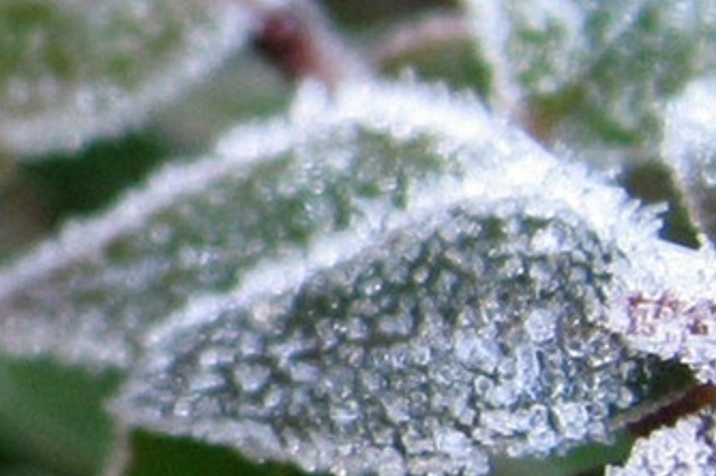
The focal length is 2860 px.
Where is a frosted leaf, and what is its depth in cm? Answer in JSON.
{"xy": [404, 350], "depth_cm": 11.8}
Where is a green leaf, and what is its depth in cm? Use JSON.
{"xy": [378, 294], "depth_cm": 11.9}
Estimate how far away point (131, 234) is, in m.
0.129
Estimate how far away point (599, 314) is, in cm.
11.8
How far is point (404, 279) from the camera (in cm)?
11.9
